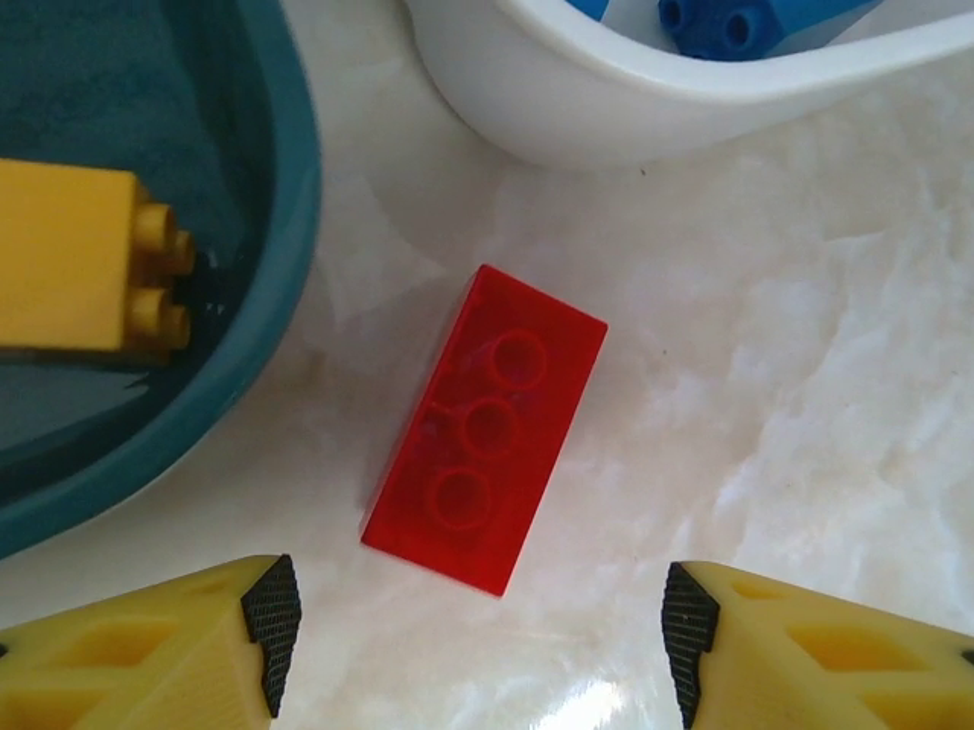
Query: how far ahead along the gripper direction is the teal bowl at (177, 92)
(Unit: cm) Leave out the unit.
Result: 8.0
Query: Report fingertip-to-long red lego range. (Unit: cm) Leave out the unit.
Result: 3.8
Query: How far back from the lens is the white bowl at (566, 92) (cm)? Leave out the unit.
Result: 11.0
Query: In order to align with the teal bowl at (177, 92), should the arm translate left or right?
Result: left
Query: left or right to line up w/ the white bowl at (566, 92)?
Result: right
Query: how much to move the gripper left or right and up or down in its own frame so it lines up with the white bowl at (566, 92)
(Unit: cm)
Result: right: 1.5, up: 7.0
